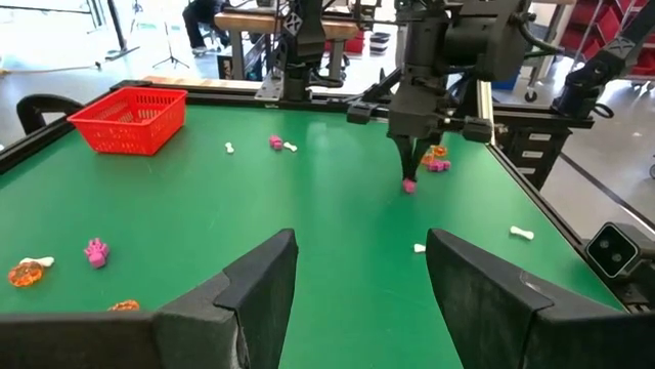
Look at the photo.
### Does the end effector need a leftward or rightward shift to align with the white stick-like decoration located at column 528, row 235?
Right

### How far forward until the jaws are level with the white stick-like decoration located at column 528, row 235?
253 mm

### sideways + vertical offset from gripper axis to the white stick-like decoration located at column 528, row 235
Right by 224 mm and down by 131 mm

